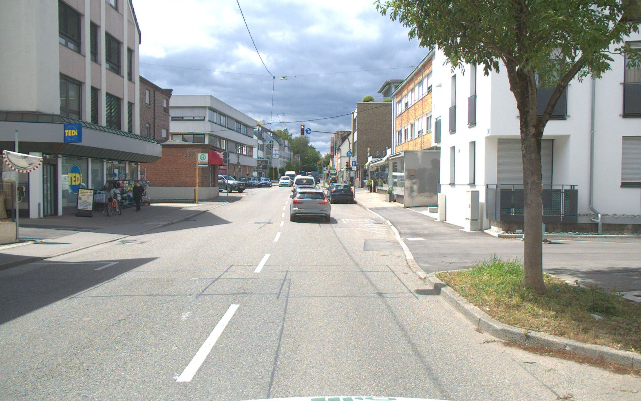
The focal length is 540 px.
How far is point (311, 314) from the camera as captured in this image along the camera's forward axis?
7.01m

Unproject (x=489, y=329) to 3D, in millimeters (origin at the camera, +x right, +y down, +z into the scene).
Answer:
(1843, 1422, 6076)

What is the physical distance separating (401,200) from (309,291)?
98.0 feet

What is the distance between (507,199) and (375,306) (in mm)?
11667

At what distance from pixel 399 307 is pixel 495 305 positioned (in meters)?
1.28

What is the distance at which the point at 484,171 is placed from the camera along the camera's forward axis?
19253 mm

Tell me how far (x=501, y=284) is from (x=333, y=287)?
103 inches

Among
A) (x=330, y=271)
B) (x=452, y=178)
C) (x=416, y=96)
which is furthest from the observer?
(x=416, y=96)

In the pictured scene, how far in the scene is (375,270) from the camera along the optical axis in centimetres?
1075

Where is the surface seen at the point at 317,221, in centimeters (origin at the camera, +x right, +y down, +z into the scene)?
(-39, 110, 2579)

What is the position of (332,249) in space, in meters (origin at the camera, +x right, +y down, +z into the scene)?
(0.19, 1.34, 14.57)

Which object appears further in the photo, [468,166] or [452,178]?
[452,178]

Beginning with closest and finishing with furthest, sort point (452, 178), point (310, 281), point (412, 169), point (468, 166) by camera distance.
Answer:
1. point (310, 281)
2. point (468, 166)
3. point (452, 178)
4. point (412, 169)

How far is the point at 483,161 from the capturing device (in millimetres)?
19289

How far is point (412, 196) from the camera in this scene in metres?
34.1

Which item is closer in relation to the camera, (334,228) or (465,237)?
(465,237)

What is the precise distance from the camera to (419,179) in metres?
34.2

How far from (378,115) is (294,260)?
61278mm

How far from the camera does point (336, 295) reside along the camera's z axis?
808 cm

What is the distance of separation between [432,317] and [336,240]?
10.2 m

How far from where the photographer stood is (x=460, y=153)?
22240mm

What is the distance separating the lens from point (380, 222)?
25782 millimetres

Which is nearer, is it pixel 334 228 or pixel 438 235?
pixel 438 235
